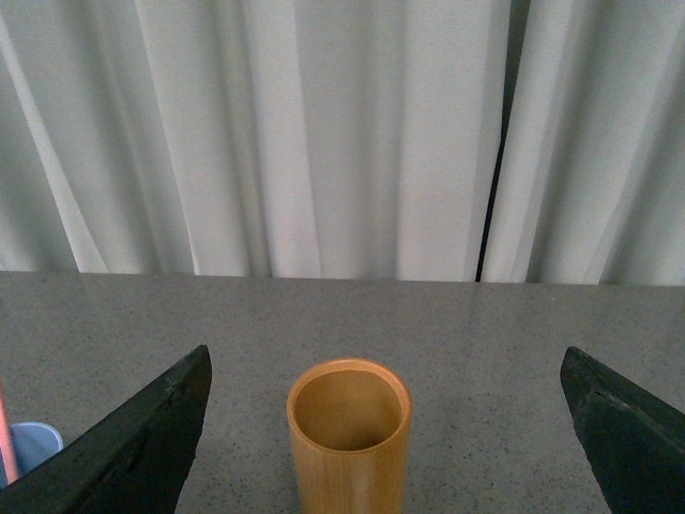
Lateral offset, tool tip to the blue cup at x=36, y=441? left 224 mm
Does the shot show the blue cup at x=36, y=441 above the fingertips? no
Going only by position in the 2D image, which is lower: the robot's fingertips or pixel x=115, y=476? pixel x=115, y=476
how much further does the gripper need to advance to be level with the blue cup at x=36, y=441 117 mm
